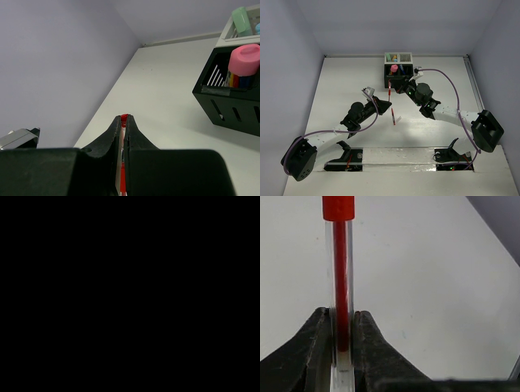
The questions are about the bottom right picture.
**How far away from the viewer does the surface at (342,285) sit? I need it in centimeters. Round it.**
Looks like 12 centimeters.

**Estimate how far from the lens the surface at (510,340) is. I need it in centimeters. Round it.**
It's roughly 56 centimeters from the lens.

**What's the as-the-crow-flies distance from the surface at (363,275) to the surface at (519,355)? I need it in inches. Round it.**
About 11 inches.

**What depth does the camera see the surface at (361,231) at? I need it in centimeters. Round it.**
45 centimeters, roughly.

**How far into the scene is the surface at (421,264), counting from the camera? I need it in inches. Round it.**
It's 20 inches away.

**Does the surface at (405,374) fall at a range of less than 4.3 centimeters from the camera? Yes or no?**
No

